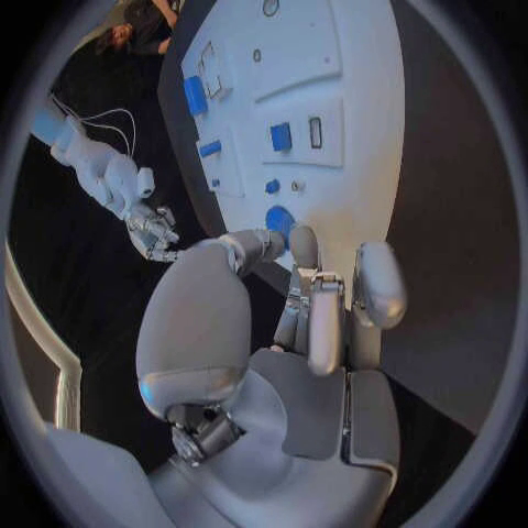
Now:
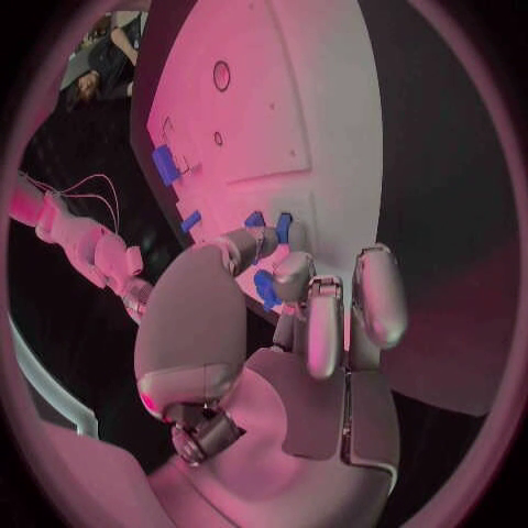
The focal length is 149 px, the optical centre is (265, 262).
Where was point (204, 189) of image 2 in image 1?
[229, 114]
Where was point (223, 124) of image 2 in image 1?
[264, 43]
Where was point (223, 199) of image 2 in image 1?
[249, 119]
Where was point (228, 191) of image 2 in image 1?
[255, 109]
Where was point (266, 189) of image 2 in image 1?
[296, 99]
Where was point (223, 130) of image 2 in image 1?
[263, 48]
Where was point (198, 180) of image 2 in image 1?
[225, 105]
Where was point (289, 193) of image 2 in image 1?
[319, 100]
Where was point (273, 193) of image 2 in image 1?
[303, 102]
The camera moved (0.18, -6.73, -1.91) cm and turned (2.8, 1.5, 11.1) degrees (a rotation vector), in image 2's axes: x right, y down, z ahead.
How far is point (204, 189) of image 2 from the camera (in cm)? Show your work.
Same point in image 1: (229, 114)
Lens distortion: too large to triangulate
Depth ≈ 20.0 cm
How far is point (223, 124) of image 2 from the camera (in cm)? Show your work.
Same point in image 1: (264, 43)
Lens distortion: too large to triangulate
Depth ≈ 11.2 cm
